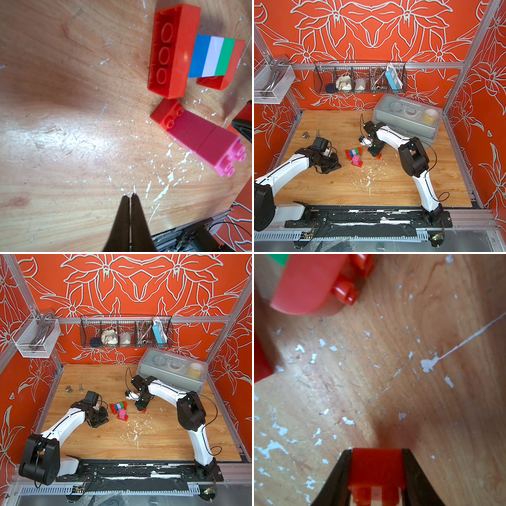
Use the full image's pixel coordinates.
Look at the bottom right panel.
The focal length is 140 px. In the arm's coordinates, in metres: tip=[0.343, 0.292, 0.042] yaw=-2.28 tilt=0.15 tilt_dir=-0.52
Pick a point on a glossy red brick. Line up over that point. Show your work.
Glossy red brick: at (377, 467)
Going straight down, the gripper lands at: (377, 457)
Offset right in the picture ≈ 0.000 m
Offset up in the picture ≈ 0.009 m (measured parallel to the ground, though from here the point appears below the landing spot)
Picture right, in the arm's axes = (cos(yaw), sin(yaw)) = (cos(-2.28), sin(-2.28)) = (-0.651, -0.759)
Picture up, in the arm's axes = (-sin(yaw), cos(yaw)) = (0.759, -0.651)
Move = offset right × picture right + offset up × picture up = 0.000 × (-0.651, -0.759) + 0.009 × (0.759, -0.651) = (0.007, -0.006) m
New position = tip + move = (0.343, 0.292) + (0.007, -0.006) = (0.350, 0.286) m
Distance to move = √(0.007² + (-0.006)²) = 0.009 m
Lined up already (within 0.02 m)? 0.009 < 0.02, so yes
